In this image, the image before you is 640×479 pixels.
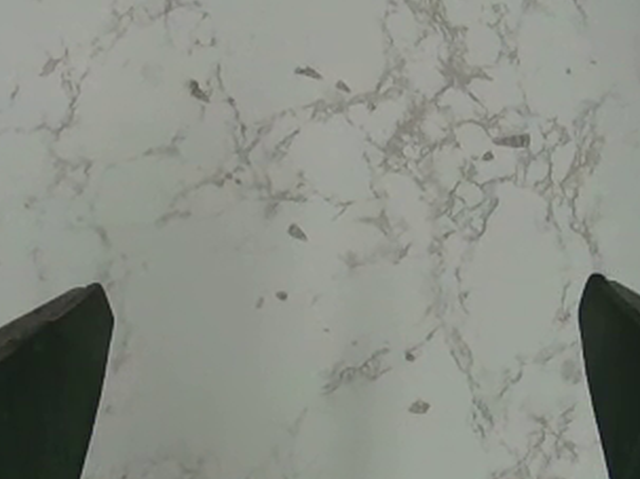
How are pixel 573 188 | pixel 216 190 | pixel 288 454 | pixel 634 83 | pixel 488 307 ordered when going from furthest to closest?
pixel 634 83 → pixel 573 188 → pixel 488 307 → pixel 216 190 → pixel 288 454

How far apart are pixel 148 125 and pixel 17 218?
0.076 meters

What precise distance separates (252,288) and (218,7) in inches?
6.04

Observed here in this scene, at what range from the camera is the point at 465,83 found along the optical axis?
476 millimetres

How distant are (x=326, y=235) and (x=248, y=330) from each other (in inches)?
2.52

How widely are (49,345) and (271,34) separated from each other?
1.126 ft

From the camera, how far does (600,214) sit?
480mm

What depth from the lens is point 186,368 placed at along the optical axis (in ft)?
1.229

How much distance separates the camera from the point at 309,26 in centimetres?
45.2

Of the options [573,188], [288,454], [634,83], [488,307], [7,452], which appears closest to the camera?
[7,452]

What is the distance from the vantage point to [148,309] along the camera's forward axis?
0.377 metres

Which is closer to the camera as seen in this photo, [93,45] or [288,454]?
[288,454]

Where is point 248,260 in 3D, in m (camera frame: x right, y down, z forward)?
(-0.034, 0.010, 0.399)

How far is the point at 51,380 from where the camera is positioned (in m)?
0.124

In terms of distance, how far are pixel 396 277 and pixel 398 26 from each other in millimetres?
151

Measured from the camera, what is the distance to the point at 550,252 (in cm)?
45.9

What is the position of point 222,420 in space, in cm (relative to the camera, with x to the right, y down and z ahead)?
(-4.3, 8.0, 37.3)

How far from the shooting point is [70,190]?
381 millimetres

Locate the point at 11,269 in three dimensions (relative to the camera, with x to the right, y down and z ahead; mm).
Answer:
(-133, 12, 362)

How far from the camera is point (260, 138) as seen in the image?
42.1cm

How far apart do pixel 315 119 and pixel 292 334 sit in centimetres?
11.6

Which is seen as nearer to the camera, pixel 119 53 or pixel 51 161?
pixel 51 161

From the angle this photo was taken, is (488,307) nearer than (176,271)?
No
